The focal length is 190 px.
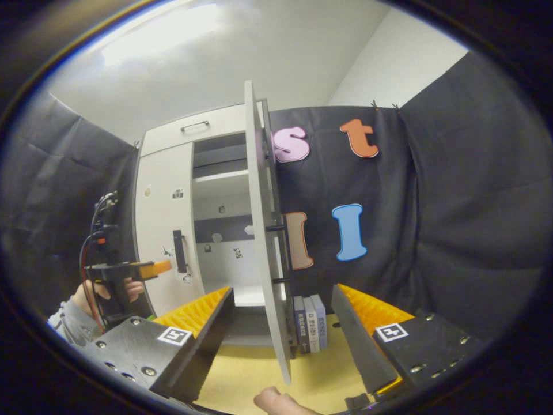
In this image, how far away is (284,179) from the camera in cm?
91.6

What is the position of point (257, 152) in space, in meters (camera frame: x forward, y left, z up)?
(0.298, 0.032, 0.105)

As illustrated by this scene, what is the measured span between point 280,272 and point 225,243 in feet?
1.386

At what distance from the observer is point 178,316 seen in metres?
0.089

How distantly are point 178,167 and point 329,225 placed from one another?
0.711 m

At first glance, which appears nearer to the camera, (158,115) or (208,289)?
(208,289)

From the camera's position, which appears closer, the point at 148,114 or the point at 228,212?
the point at 228,212

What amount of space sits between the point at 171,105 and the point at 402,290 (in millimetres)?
3084

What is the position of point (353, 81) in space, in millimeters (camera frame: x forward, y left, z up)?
(1494, -854, 1635)

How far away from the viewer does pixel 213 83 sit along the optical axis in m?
1.652

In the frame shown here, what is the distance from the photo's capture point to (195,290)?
48.5 cm

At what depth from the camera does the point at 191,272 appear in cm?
49.3

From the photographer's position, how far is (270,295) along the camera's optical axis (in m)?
0.240

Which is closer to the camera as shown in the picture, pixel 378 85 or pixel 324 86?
pixel 378 85

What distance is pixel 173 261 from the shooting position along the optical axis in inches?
19.59

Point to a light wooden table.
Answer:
(246, 374)

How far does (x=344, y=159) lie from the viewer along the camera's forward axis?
2.915 feet

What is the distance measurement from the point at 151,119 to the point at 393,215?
9.602ft
